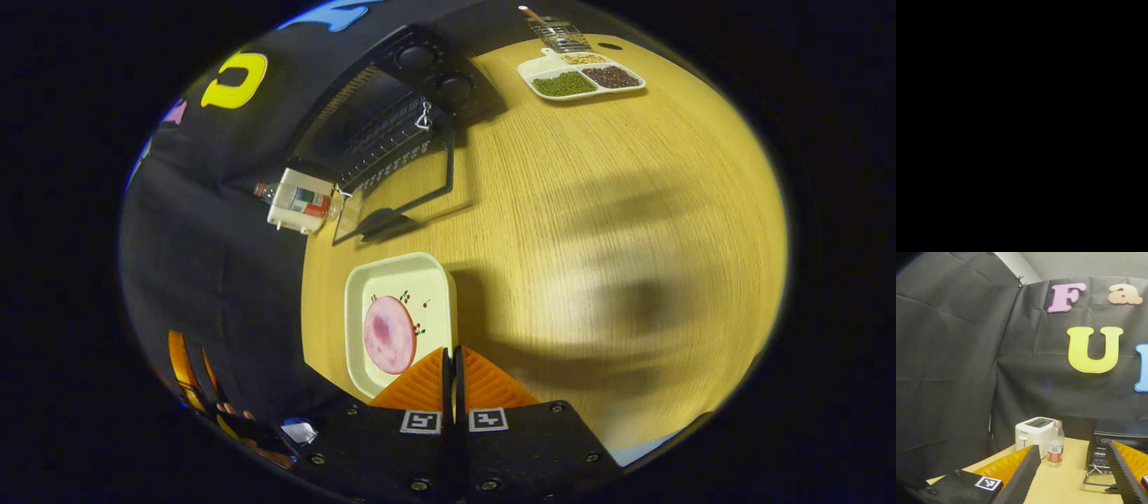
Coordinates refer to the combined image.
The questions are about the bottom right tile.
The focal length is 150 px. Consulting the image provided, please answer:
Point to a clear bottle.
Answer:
(1055, 449)

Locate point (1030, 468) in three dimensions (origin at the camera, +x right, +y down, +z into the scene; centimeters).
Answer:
(0.0, 8.9, 10.6)

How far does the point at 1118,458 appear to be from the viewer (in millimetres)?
81

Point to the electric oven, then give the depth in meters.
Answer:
[1136, 443], 0.337 meters

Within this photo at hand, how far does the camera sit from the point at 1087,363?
77.0 cm

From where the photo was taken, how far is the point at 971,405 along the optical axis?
2.814 feet

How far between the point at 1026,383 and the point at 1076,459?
595mm

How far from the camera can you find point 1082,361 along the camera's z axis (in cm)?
78.9

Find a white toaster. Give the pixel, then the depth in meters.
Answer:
(1033, 433), 0.531 meters

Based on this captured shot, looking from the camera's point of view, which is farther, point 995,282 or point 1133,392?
point 995,282

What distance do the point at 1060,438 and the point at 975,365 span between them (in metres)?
0.680

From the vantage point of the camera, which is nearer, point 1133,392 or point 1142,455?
point 1142,455

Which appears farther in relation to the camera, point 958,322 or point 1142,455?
point 958,322

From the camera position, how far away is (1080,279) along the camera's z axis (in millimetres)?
992

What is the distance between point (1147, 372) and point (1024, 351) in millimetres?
795

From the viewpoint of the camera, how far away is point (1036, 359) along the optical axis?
95.0 cm

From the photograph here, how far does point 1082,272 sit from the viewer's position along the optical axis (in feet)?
5.548

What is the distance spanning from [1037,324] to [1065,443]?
945 mm

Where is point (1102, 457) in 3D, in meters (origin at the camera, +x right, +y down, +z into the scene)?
(0.298, 0.379, 0.449)

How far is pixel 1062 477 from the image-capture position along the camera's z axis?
1.351ft
